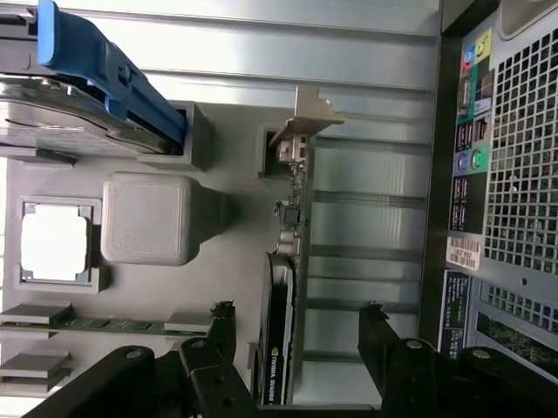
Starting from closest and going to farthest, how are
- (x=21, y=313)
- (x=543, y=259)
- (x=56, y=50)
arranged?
(x=56, y=50) < (x=543, y=259) < (x=21, y=313)

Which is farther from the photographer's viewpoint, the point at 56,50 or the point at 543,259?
the point at 543,259

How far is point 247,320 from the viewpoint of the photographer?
247 millimetres

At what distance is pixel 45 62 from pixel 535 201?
19.7cm

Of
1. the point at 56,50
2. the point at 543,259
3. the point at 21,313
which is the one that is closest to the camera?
the point at 56,50

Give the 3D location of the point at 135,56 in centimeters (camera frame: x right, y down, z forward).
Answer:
(-10.3, -11.4, 24.6)

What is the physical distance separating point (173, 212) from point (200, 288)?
0.153 meters

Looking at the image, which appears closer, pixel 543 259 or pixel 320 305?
pixel 543 259

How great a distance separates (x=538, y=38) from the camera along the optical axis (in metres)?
0.164

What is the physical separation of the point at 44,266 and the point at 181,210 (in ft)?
0.591

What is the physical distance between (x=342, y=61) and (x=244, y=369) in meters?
0.233

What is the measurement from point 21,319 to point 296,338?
0.180 metres

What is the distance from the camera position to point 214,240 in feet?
0.804

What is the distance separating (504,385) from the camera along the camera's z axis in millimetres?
83

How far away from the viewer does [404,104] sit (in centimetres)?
24.7

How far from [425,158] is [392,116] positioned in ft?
0.125

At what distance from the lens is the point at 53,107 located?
0.109 meters

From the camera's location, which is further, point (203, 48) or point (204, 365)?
point (203, 48)

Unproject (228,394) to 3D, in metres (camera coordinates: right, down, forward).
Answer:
(-0.011, 0.041, 0.076)

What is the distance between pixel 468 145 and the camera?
21.6 cm

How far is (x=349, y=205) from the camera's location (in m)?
0.249

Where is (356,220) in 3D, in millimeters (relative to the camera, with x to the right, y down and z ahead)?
(57, 5, 250)

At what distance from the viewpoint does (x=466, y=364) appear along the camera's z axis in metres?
0.094
